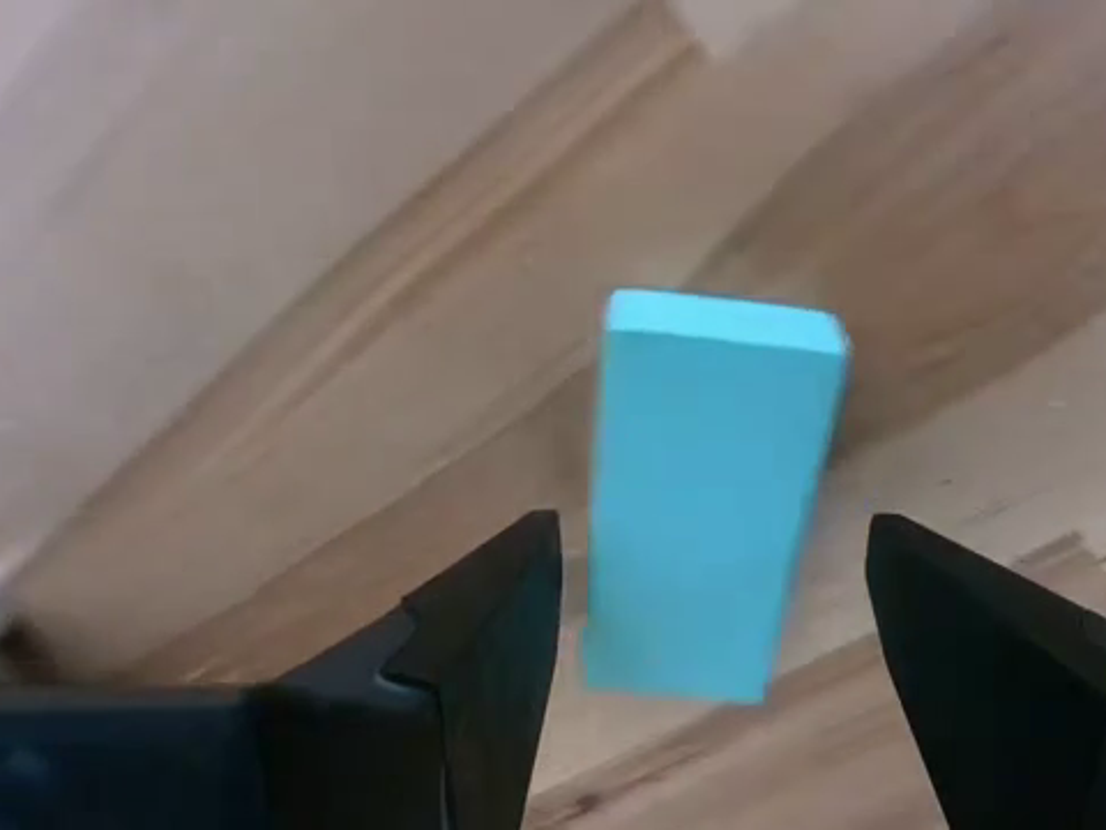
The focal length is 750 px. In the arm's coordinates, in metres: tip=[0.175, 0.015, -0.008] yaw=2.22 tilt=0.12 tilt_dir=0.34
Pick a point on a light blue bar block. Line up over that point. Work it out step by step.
Light blue bar block: at (708, 499)
Spot straight below the gripper: (735, 551)
Gap right in the image ≈ -0.005 m
Gap up in the image ≈ 0.012 m
Image right, in the arm's axes = (cos(yaw), sin(yaw)) = (cos(2.22), sin(2.22)) = (-0.605, 0.797)
Image up, in the arm's axes = (-sin(yaw), cos(yaw)) = (-0.797, -0.605)
Move = gap right * image right + gap up * image up = -0.005 * (-0.605, 0.797) + 0.012 * (-0.797, -0.605) = (-0.007, -0.011) m
Goal = tip + move = (0.175, 0.015) + (-0.007, -0.011) = (0.168, 0.004) m
Distance to move = sqrt((-0.007)^2 + (-0.011)^2) = 0.013 m
Lined up to begin with (within 0.02 m)? 0.013 < 0.02, so yes
